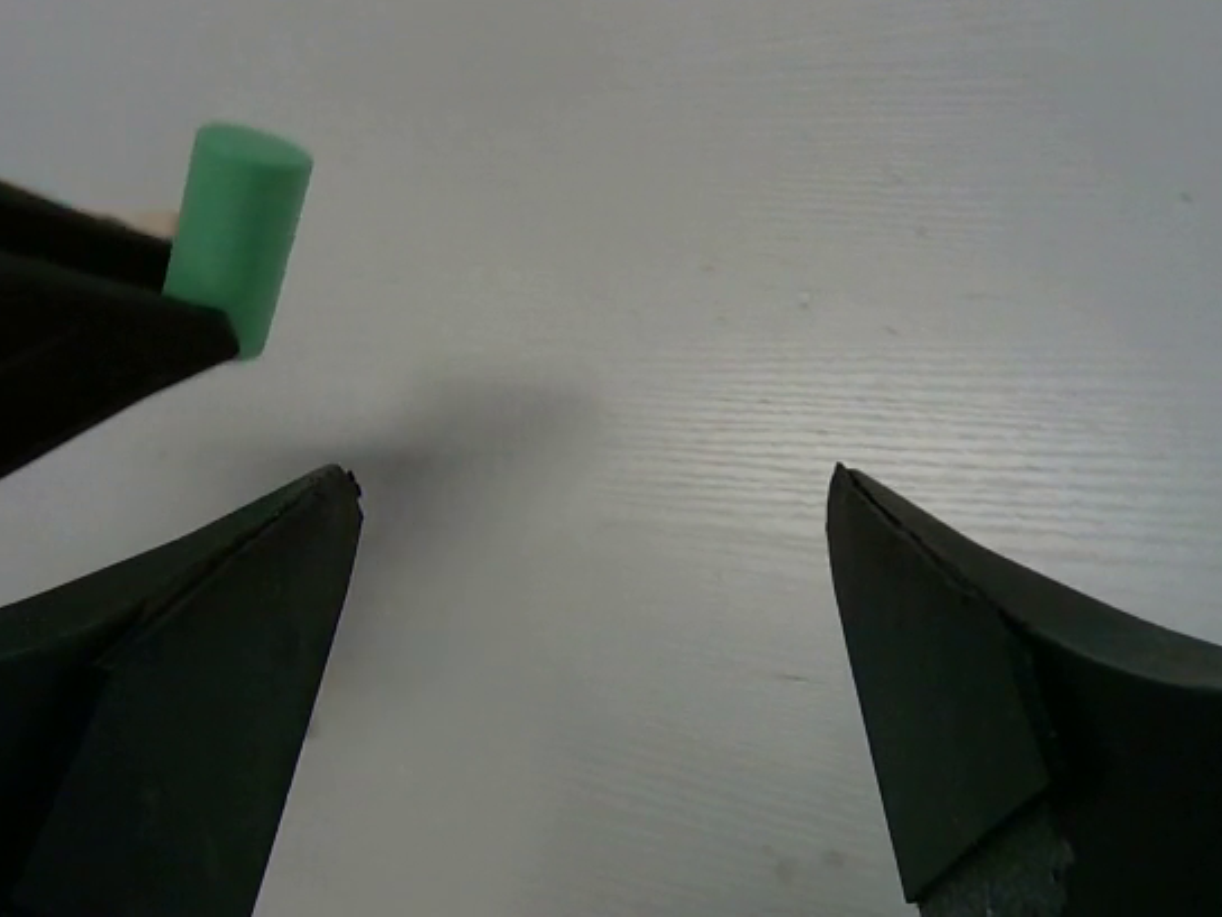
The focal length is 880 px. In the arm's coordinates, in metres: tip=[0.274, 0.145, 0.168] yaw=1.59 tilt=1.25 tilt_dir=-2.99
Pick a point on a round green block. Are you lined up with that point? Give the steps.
Round green block: at (247, 187)
Going straight down, the gripper lands at: (775, 592)
Offset right in the image: about -0.103 m
Offset up in the image: about 0.090 m
Image right, in the arm's axes = (cos(yaw), sin(yaw)) = (cos(1.59), sin(1.59)) = (-0.019, 1.000)
Image up, in the arm's axes = (-sin(yaw), cos(yaw)) = (-1.000, -0.019)
Move = offset right * image right + offset up * image up = -0.103 * (-0.019, 1.000) + 0.090 * (-1.000, -0.019) = (-0.088, -0.105) m
Goal = tip + move = (0.274, 0.145) + (-0.088, -0.105) = (0.186, 0.040) m
Distance to move = sqrt((-0.088)^2 + (-0.105)^2) = 0.137 m
Lined up (within 0.02 m)? 0.137 >= 0.02, so no
